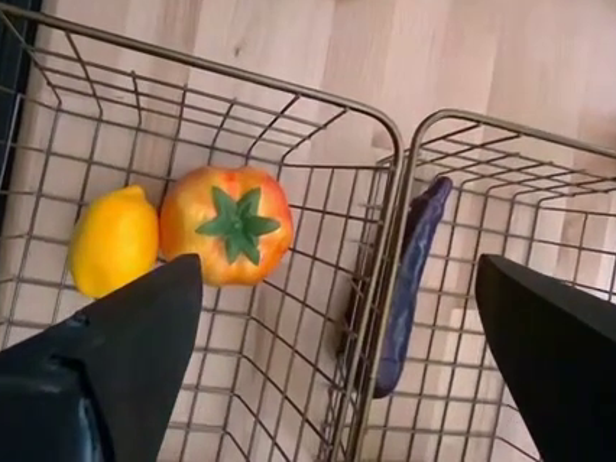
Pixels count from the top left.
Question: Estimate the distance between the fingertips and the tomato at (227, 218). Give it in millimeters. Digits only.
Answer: 171

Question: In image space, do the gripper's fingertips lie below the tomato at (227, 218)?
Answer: yes

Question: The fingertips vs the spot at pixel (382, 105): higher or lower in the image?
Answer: lower

